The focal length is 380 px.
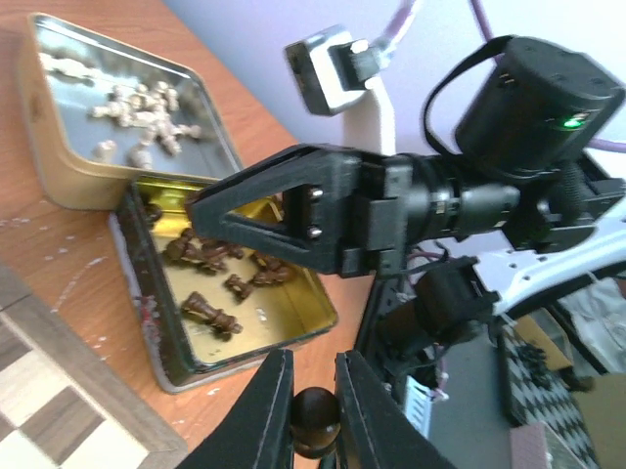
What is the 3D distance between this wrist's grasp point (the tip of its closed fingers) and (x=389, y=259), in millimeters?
114

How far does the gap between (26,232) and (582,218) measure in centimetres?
39.1

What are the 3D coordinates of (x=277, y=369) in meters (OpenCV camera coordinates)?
(-0.007, 0.028, 0.080)

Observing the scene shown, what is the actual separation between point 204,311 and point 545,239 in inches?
10.44

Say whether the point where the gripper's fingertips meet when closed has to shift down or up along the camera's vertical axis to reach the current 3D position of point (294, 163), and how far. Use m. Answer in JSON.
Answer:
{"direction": "up", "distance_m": 0.072}

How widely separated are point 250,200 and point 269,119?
0.51 metres

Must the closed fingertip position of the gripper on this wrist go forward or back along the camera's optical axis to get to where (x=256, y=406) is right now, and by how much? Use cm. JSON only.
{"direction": "back", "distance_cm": 3.0}

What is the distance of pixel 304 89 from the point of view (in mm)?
215

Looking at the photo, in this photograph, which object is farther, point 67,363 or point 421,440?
point 67,363

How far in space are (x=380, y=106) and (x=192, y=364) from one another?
0.661ft

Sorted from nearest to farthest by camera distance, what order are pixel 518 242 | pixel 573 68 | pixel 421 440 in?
pixel 421 440
pixel 573 68
pixel 518 242

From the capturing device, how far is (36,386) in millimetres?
212

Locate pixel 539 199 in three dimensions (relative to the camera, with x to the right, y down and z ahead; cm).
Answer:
(15.0, -2.3, 24.8)

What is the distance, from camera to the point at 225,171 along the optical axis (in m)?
0.45

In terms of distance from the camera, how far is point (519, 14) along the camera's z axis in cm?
54.9

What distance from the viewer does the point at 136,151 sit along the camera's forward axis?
38.4cm

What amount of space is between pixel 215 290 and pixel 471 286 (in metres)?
0.27

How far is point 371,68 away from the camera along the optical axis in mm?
195

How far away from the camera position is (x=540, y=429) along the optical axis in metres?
0.56

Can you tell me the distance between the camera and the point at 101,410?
227mm

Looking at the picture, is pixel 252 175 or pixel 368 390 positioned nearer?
pixel 368 390

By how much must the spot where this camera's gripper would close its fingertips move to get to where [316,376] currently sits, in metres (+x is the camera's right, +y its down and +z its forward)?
(0.005, 0.111, 0.300)

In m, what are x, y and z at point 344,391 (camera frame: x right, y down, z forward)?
(0.007, 0.030, 0.074)

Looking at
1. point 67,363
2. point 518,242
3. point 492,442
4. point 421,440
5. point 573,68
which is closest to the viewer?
point 421,440

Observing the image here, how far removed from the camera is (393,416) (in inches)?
2.42

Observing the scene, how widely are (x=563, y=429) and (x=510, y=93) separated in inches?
30.89

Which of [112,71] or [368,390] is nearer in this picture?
[368,390]
